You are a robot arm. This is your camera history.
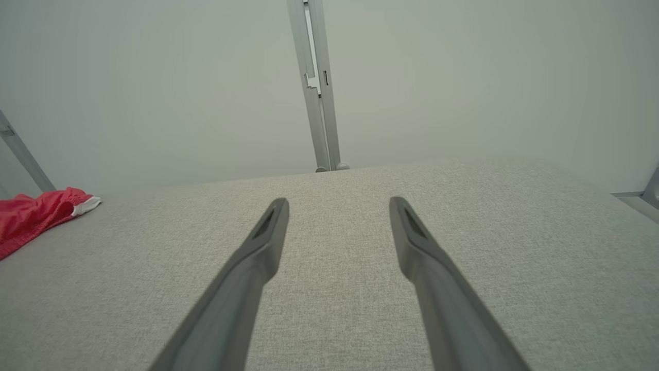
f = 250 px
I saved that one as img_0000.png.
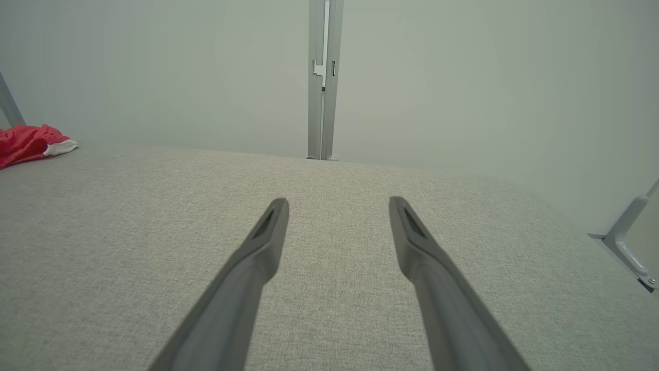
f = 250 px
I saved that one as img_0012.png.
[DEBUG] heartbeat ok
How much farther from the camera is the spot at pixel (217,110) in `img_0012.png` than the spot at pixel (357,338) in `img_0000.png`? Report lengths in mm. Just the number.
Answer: 530
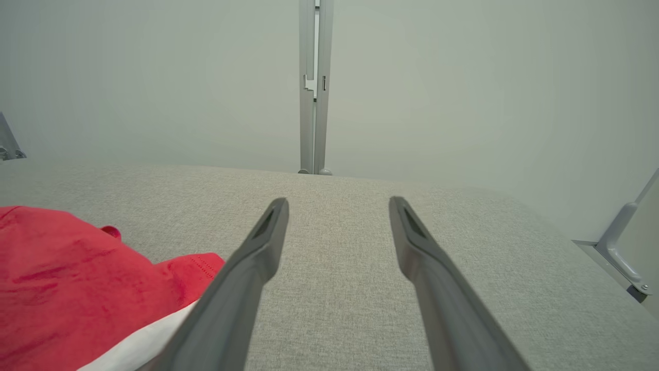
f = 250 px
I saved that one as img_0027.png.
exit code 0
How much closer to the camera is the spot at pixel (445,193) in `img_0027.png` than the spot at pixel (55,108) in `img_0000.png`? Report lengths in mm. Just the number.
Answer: 287
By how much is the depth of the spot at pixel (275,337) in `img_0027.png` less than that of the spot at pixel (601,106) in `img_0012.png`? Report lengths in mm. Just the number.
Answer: 433
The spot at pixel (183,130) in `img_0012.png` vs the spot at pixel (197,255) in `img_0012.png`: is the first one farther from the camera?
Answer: yes
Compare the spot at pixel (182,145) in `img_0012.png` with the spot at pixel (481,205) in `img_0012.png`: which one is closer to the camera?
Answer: spot at pixel (481,205) in `img_0012.png`
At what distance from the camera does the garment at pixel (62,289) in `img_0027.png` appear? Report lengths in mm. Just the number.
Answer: 181
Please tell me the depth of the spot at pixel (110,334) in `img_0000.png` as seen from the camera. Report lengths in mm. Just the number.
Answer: 225
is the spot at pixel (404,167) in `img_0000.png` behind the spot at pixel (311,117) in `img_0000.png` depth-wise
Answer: no
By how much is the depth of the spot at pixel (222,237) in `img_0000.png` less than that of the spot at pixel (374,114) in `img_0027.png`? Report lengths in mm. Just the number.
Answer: 374
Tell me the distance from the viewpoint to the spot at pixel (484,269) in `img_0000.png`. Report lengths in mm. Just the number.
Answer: 239
